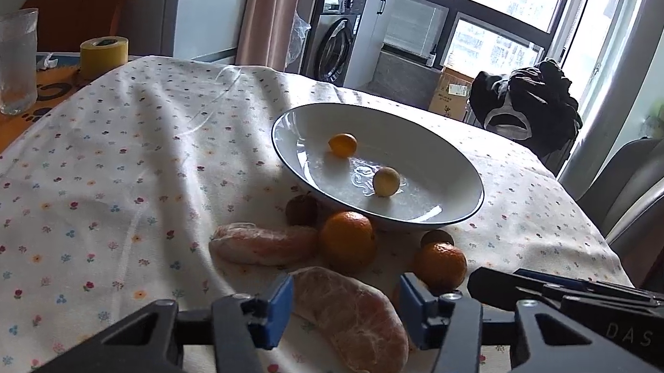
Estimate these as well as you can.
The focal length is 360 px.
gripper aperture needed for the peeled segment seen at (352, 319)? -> 43 millimeters
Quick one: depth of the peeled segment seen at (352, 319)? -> 198 millimeters
